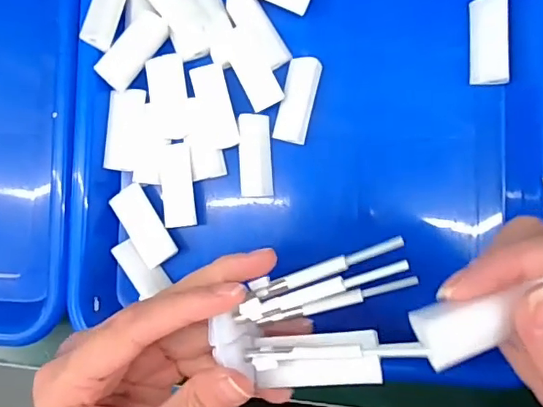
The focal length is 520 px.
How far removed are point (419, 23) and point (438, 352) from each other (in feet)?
0.628

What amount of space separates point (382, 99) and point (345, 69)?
1.06 inches

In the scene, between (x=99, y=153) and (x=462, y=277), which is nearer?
(x=462, y=277)

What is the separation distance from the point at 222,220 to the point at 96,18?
5.11 inches

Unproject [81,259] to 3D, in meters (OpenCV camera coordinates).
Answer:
(-0.104, 0.030, 0.279)

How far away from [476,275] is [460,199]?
0.399ft

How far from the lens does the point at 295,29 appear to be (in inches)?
11.56

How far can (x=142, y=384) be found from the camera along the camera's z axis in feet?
0.750

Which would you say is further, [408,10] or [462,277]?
[408,10]

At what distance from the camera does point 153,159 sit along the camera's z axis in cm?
28.7

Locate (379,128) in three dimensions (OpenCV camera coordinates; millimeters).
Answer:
(60, -42, 297)

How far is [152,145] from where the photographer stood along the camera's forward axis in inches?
11.36

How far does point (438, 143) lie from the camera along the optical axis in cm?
29.4

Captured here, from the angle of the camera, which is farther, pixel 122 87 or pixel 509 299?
pixel 122 87

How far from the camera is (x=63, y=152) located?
28.0 cm

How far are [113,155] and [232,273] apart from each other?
0.120m

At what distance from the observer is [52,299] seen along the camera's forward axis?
282 mm

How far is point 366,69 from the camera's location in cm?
29.7

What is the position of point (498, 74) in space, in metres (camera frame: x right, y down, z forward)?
(0.117, -0.068, 0.279)

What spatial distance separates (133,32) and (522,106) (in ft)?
0.684

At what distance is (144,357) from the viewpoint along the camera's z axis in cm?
22.2
